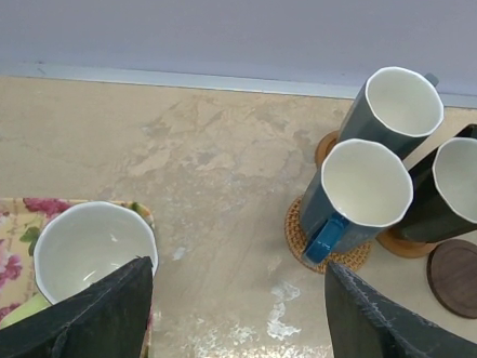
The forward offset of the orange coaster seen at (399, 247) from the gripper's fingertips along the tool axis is 0.192 metres.
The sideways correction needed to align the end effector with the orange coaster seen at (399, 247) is 0.163 metres right.
